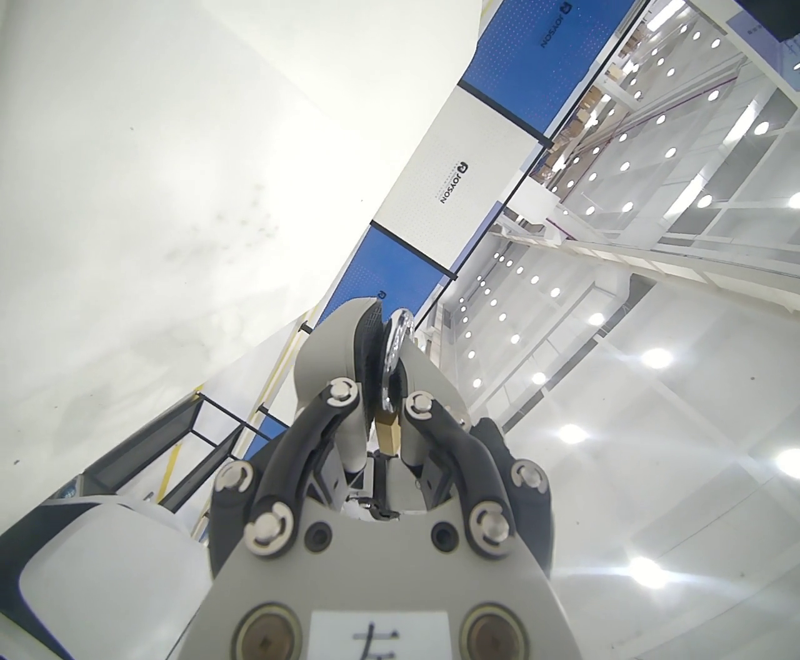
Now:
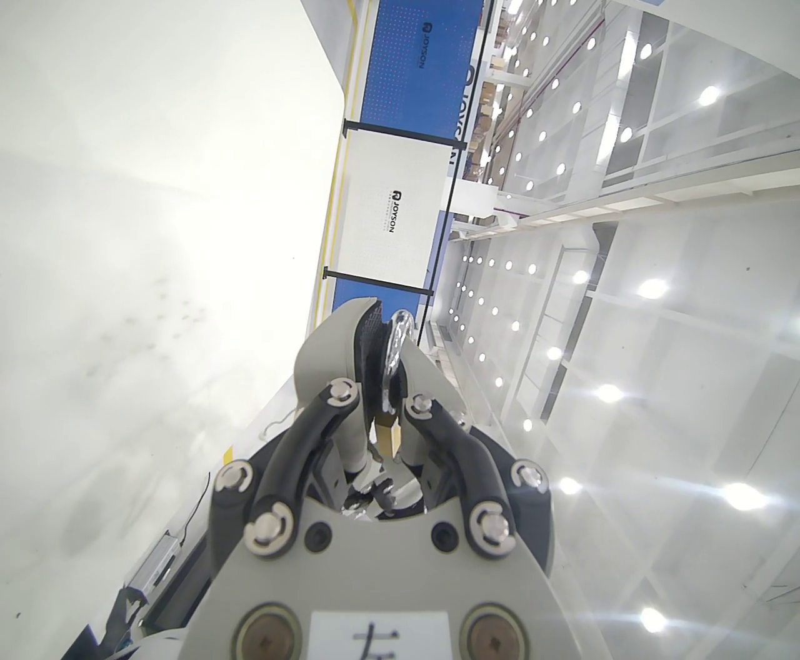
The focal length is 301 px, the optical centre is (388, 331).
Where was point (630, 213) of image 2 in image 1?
[672, 279]
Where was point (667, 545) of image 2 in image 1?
[561, 582]
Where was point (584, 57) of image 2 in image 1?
[700, 106]
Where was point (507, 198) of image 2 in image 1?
[563, 213]
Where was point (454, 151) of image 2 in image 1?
[537, 146]
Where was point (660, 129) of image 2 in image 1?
[738, 211]
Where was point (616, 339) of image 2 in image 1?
[601, 389]
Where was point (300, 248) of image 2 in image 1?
[370, 193]
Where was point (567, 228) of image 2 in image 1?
[606, 267]
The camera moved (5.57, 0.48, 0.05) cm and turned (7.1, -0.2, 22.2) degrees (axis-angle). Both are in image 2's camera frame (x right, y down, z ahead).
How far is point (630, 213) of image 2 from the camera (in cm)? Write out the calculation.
Same point in image 1: (672, 279)
Lens distortion: too large to triangulate
Estimated depth ≈ 704.3 cm
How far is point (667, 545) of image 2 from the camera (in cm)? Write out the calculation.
Same point in image 1: (561, 582)
Lens distortion: too large to triangulate
Estimated depth ≈ 492.9 cm
